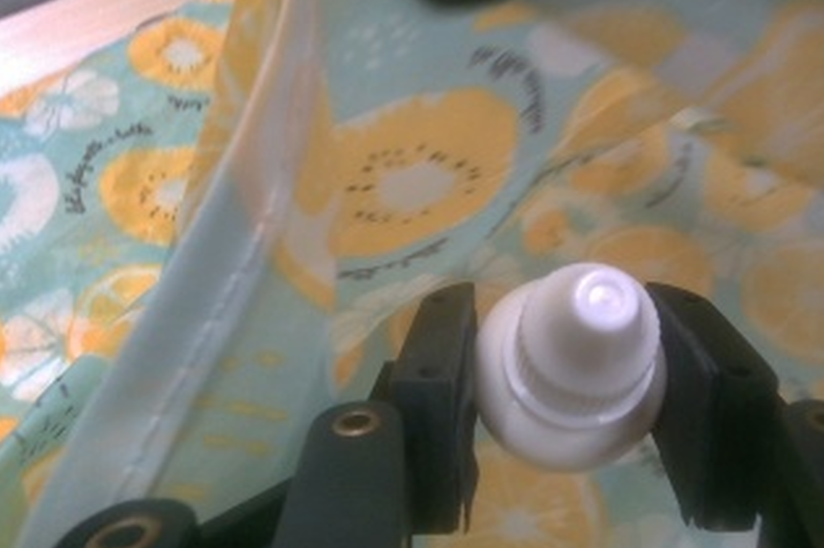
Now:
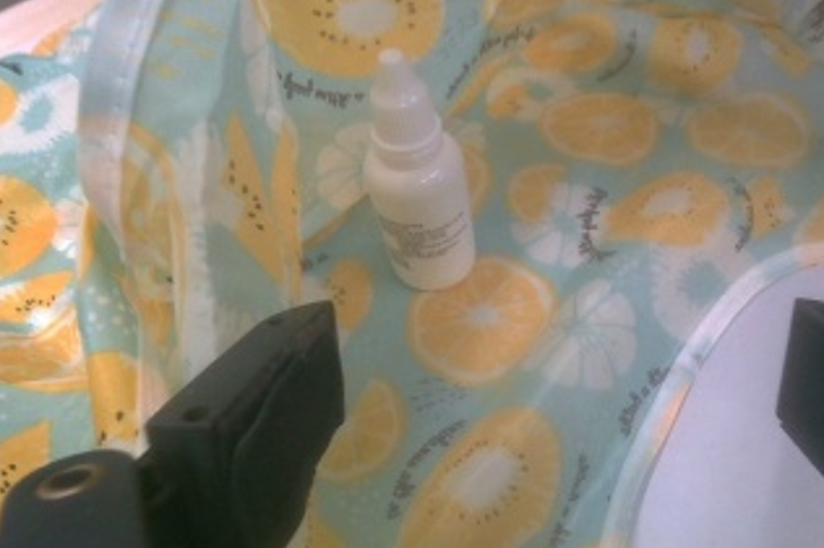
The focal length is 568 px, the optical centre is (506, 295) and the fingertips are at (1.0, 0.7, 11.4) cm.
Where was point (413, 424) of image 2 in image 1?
out of view
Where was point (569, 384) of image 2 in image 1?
out of view
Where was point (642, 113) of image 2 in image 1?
[696, 259]
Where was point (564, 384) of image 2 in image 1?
out of view
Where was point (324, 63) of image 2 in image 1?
[357, 246]
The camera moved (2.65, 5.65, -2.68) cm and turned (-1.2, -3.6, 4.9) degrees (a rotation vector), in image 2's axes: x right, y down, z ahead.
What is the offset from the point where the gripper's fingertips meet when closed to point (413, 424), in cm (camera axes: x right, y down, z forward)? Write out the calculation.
Match in image 1: out of view, so can't triangulate
Depth by eye: about 16.1 cm
Right of the camera = (x - centre x) * depth / focal length = (413 - 506) * 16.1 / 568 = -2.6 cm
Down from the camera = (y - centre y) * depth / focal length = (424 - 295) * 16.1 / 568 = 3.7 cm
Offset = (right, down, depth) - fingertips = (-2.6, 3.7, 16.1) - (1.0, 0.7, 11.4) = (-3.6, 3.0, 4.7) cm
Between the fingers? no
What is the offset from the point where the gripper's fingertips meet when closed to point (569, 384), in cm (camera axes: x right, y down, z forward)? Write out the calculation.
Match in image 1: out of view, so can't triangulate
Depth by eye: about 16.5 cm
Right of the camera = (x - centre x) * depth / focal length = (569 - 506) * 16.5 / 568 = 1.8 cm
Down from the camera = (y - centre y) * depth / focal length = (384 - 295) * 16.5 / 568 = 2.6 cm
Offset = (right, down, depth) - fingertips = (1.8, 2.6, 16.5) - (1.0, 0.7, 11.4) = (0.8, 1.9, 5.1) cm
Between the fingers? no
